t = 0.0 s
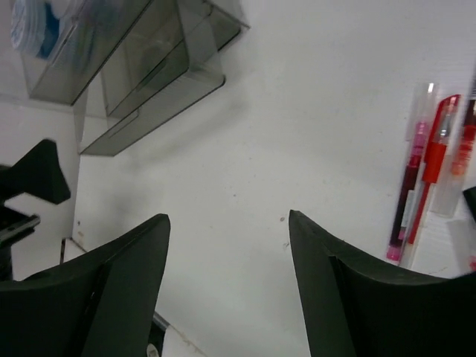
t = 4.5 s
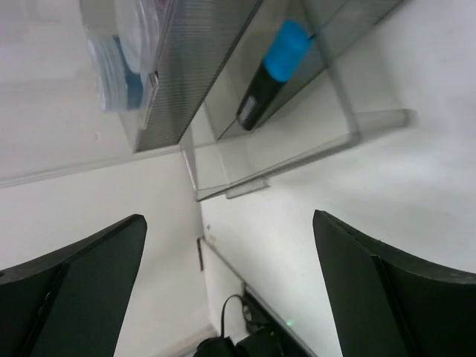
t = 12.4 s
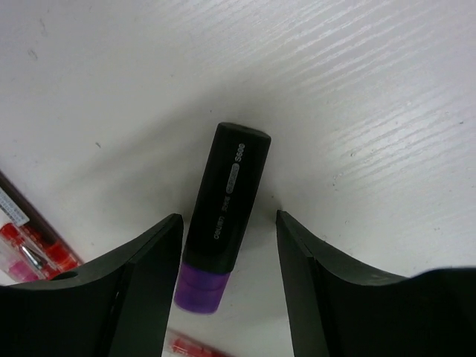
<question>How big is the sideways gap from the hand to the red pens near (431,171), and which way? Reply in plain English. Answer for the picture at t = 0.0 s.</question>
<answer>Looks like 14.9 centimeters to the right.</answer>
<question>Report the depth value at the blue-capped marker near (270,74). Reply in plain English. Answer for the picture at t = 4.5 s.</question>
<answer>Close to 21.1 centimeters.</answer>
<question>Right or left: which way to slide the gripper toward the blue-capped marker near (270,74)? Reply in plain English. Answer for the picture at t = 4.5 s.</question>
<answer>Right, as far as I can tell.</answer>
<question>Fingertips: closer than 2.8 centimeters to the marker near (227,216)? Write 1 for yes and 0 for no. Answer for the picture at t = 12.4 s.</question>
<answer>1</answer>
